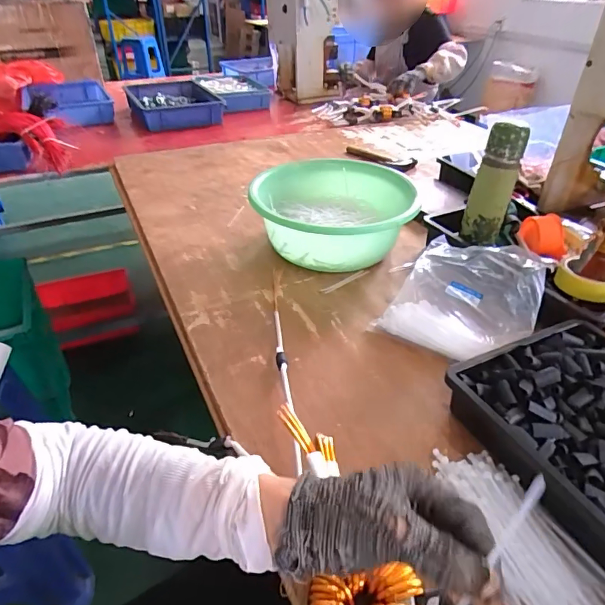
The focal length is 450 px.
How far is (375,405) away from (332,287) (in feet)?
0.859

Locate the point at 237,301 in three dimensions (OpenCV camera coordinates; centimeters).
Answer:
(-11.0, -0.3, 75.9)

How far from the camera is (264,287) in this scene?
0.793 meters

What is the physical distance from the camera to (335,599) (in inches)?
14.03

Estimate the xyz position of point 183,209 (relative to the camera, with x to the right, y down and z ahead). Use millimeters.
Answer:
(-271, -211, 1018)

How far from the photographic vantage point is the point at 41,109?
1277 millimetres

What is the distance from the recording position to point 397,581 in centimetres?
36.5

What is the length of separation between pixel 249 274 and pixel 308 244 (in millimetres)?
130

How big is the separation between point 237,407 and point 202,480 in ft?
0.837

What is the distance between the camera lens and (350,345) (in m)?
0.670

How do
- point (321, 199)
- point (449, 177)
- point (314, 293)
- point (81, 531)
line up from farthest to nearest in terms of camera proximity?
point (449, 177)
point (321, 199)
point (314, 293)
point (81, 531)

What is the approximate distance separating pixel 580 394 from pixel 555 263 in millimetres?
246

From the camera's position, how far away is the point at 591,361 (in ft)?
1.826

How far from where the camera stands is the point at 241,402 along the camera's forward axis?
57.1cm

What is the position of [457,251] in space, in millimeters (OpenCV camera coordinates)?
(264, -86, 765)

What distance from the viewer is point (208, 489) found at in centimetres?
30.6

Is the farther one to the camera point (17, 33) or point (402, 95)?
point (17, 33)

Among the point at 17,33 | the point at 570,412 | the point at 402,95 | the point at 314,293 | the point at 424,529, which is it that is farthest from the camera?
the point at 17,33

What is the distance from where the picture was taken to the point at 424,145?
137.3 centimetres

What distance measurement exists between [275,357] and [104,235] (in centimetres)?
196.1

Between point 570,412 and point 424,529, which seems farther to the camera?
point 570,412

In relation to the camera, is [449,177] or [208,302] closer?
[208,302]

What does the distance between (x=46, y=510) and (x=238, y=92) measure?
1.743 m
